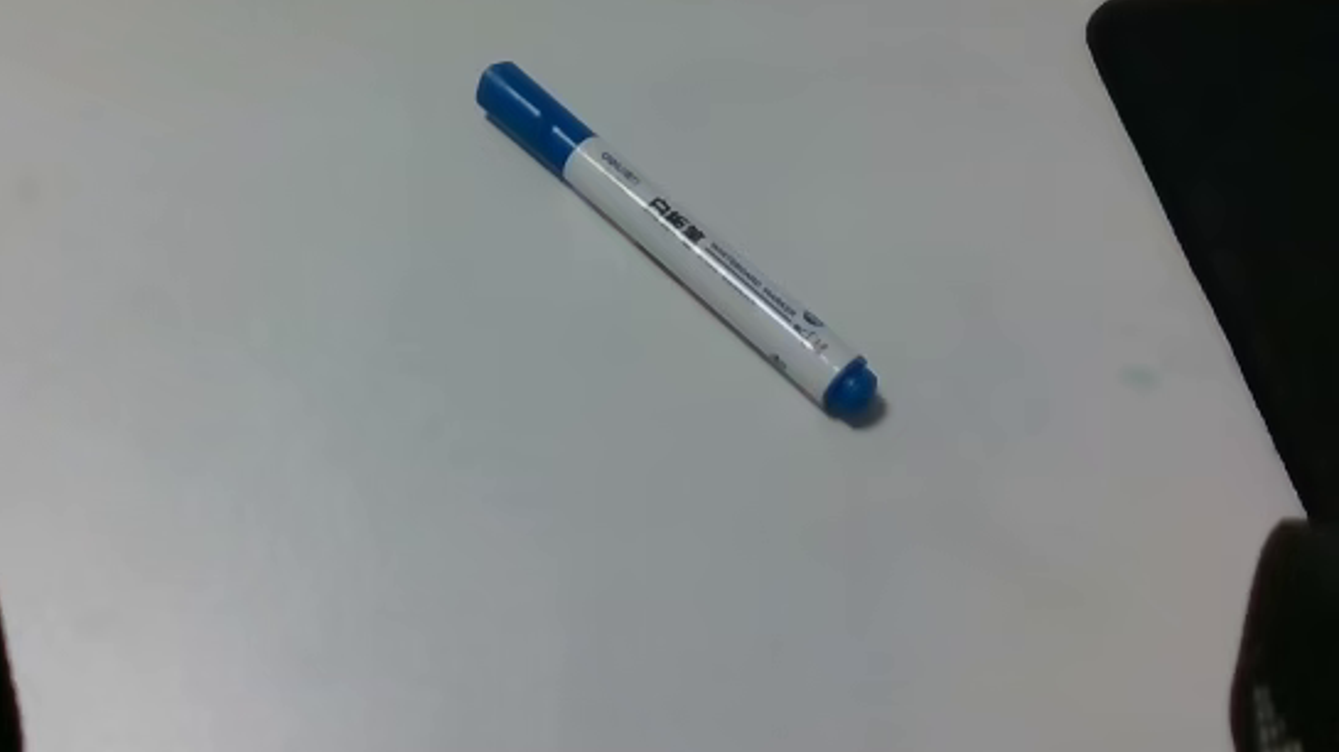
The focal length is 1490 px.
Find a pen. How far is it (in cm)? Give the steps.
Position in the image: (735, 291)
Endpoints: (485, 71), (871, 407)
Span in the image = sqrt((871 - 485)**2 + (407 - 71)**2) = 512 px
True span ~ 13.9 cm
Distance = focal length * true span / span in the image = 1490 * 13.9 / 512 = 40.5 cm
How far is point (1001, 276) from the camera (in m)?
0.397
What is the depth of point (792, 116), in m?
0.424
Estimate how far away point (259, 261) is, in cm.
39.4
